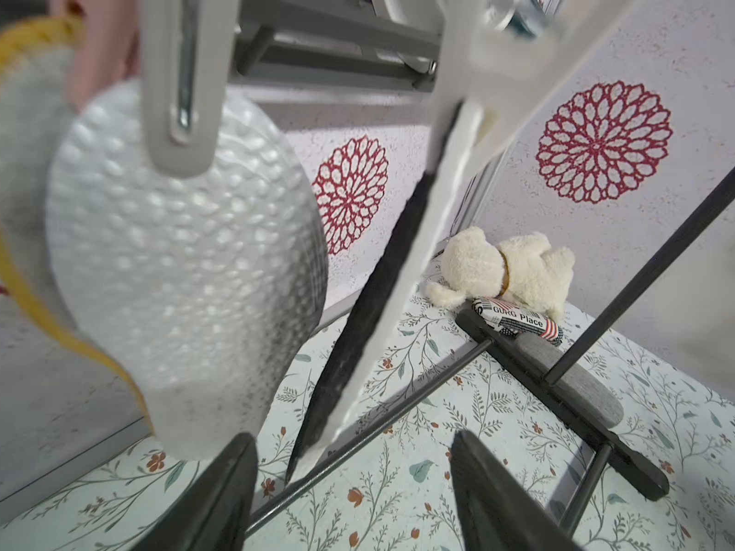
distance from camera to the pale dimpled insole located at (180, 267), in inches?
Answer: The depth is 3.2 in.
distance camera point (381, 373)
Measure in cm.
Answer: Roughly 43.1 cm from the viewpoint.
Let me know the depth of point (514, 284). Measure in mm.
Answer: About 544 mm from the camera.
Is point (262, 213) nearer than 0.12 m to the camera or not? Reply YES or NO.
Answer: YES
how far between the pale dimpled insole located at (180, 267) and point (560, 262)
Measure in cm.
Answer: About 62.0 cm, straight-line.
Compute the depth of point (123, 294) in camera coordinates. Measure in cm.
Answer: 7.9 cm from the camera.
